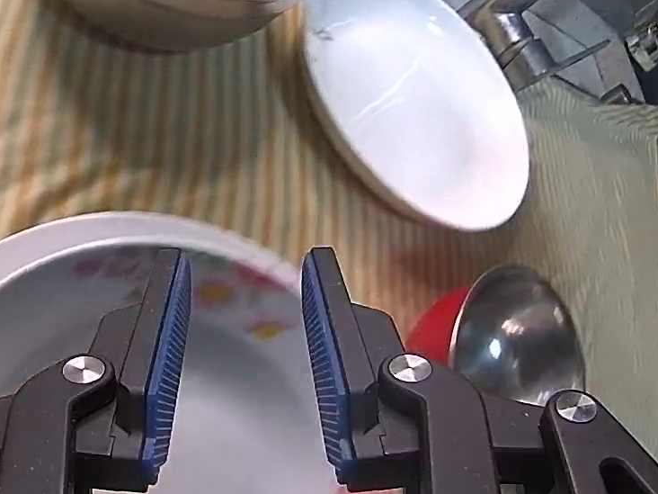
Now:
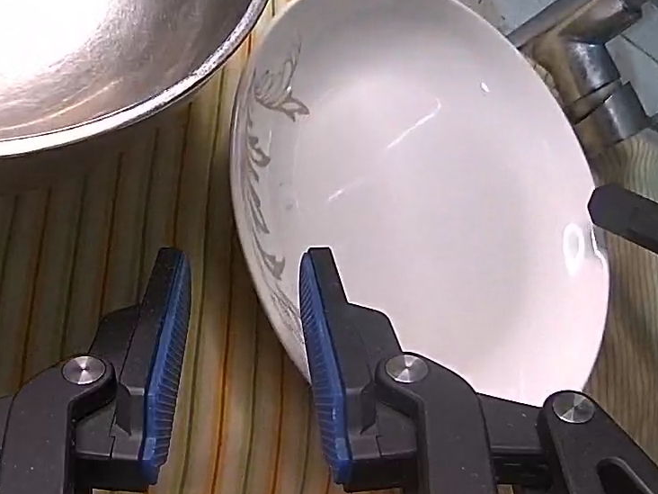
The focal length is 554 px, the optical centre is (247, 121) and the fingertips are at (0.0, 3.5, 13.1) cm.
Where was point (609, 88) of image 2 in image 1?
[524, 42]
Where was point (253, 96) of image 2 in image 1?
[310, 19]
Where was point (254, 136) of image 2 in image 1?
[309, 41]
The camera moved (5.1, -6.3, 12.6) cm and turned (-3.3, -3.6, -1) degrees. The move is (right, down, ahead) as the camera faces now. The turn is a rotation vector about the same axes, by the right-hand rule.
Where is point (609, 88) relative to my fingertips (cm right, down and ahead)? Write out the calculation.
In image 1: (524, 42)
Lens distortion: too large to triangulate
Depth by eye ≈ 25.1 cm
Right of the camera ≈ 19.4 cm
Down from the camera ≈ -1.8 cm
From the fingertips = (right, down, depth) − fingertips = (19.4, -1.8, 25.1) − (0.0, 3.5, 13.1) = (19.4, -5.3, 12.0) cm
Would closing now pinch that exact spot? no
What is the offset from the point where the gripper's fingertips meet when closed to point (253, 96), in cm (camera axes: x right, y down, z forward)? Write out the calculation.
In image 1: (310, 19)
Lens distortion: small
Without the rotation = (310, 19) rotated by (3.3, 3.6, 1) degrees = (349, -14)
Disparity in y = -14 − 96 = -110 px
Pixels from centre = -14 − 121 = -135 px
Depth = (focal length × move down − pixels from centre × move ahead) / disparity = (554 × (-6.3) − (-135) × 12.6) / (-110) = (-3490.2 − (-1701)) / (-110) = -1789.2 / (-110) = 16.3 cm
Right of the camera = (x − centre x) × depth / focal length = (253 − 247) × 16.3 / 554 = 0.2 cm
Down from the camera = (y − centre y) × depth / focal length = (96 − 121) × 16.3 / 554 = -0.7 cm
From the fingertips = (right, down, depth) − fingertips = (0.2, -0.7, 16.3) − (0.0, 3.5, 13.1) = (0.2, -4.2, 3.2) cm
Would closing now pinch that exact spot? no
